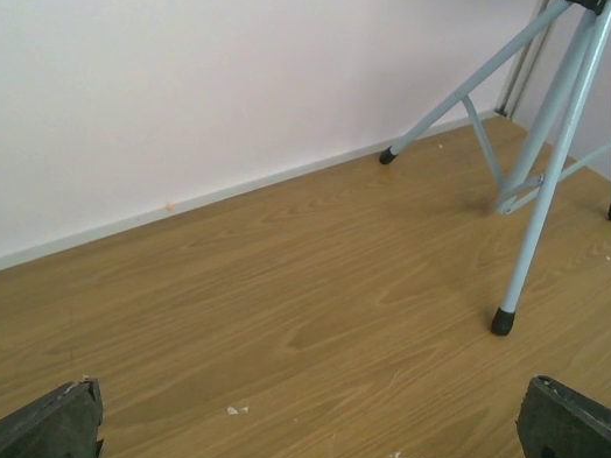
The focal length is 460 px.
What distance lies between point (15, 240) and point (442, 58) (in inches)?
24.31

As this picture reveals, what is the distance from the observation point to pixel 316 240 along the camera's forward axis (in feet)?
1.770

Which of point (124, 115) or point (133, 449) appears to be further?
point (124, 115)

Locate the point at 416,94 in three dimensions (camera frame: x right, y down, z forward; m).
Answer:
(0.171, -0.205, 0.707)

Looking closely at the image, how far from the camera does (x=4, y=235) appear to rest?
48.1 cm

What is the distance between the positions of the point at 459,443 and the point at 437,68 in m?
0.535

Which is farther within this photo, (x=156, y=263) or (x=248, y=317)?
(x=156, y=263)

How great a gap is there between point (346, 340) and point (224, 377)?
0.397 ft

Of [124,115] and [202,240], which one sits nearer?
[124,115]

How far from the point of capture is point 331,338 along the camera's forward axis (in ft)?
1.450

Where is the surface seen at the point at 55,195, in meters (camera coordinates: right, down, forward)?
(-0.267, -0.036, 0.486)

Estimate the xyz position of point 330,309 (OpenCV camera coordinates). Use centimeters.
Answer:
(2.6, 8.3, 46.7)

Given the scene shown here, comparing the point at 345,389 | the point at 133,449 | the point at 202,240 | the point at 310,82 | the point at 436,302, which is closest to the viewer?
the point at 133,449

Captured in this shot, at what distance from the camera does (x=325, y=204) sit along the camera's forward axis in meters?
0.588

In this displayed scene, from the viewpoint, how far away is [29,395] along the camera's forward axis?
0.376 metres

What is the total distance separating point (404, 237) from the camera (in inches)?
21.84

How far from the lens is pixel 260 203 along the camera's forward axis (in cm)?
58.0

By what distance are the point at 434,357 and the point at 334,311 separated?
0.106 metres

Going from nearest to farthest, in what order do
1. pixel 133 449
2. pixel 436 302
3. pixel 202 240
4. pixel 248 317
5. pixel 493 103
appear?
pixel 133 449, pixel 248 317, pixel 436 302, pixel 202 240, pixel 493 103

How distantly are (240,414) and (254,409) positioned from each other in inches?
0.49

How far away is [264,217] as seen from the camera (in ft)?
1.843

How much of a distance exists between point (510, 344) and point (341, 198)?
10.48 inches

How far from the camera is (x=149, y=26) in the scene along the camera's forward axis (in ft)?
1.434
